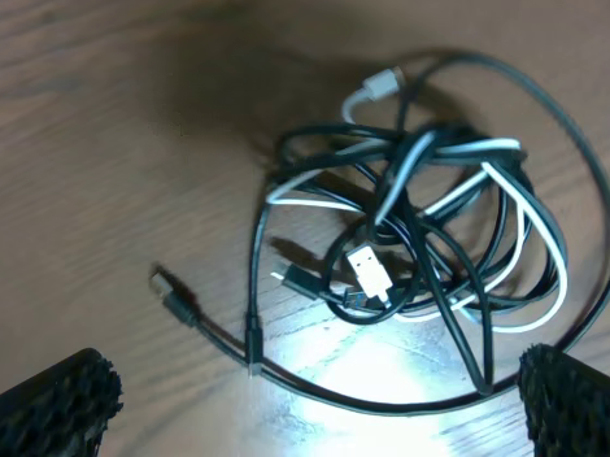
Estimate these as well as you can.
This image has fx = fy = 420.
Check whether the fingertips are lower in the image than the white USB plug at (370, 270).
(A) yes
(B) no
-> A
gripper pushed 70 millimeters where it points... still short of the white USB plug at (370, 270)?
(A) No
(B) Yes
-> B
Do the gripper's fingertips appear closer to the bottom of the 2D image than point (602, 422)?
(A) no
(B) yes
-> A
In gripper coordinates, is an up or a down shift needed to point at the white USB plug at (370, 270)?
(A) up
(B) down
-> B
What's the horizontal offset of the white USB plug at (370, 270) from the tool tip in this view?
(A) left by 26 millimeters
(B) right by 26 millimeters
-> B
